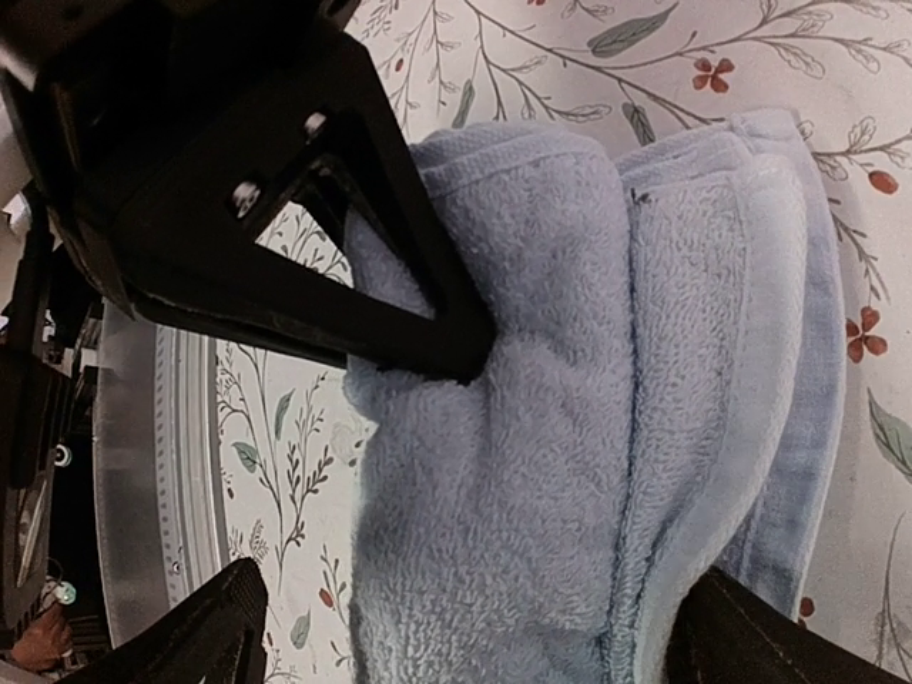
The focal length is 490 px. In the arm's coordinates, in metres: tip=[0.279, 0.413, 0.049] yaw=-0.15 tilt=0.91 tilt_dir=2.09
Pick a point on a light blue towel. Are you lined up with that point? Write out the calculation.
Light blue towel: pixel (533, 547)
Spot straight below the gripper: (464, 587)
Offset right in the image ≈ 0.018 m
Offset up in the image ≈ 0.011 m
Image right, in the arm's axes = (cos(yaw), sin(yaw)) = (cos(-0.15), sin(-0.15)) = (0.989, -0.149)
Image up, in the arm's axes = (-sin(yaw), cos(yaw)) = (0.149, 0.989)
Move = offset right × image right + offset up × image up = 0.018 × (0.989, -0.149) + 0.011 × (0.149, 0.989) = (0.019, 0.008) m
Goal = tip + move = (0.279, 0.413) + (0.019, 0.008) = (0.298, 0.421) m
Length of the move = √(0.019² + 0.008²) = 0.021 m
Lined up (within 0.02 m)? 0.021 ≥ 0.02, so no
